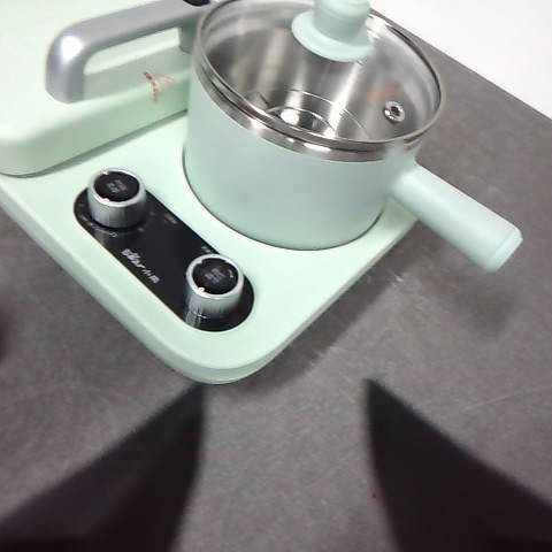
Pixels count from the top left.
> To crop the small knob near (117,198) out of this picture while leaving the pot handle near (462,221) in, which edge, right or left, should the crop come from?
Left.
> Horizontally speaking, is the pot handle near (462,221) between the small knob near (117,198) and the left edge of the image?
No.
